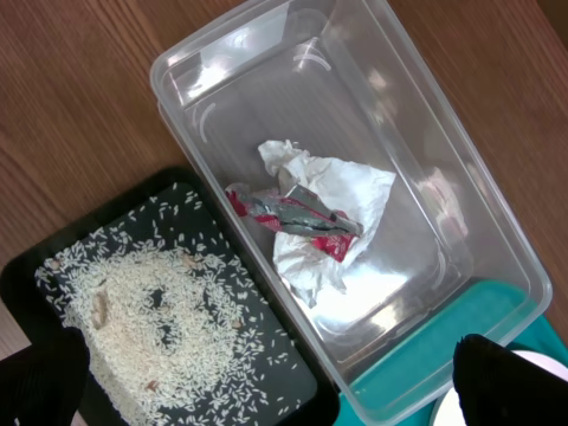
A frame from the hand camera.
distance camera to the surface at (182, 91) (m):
0.32
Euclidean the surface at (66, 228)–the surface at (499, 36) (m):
0.49
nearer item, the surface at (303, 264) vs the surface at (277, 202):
surface at (277, 202)
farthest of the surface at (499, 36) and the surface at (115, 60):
surface at (499, 36)
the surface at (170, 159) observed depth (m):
0.37
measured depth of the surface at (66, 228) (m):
0.34
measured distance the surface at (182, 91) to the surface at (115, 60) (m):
0.10
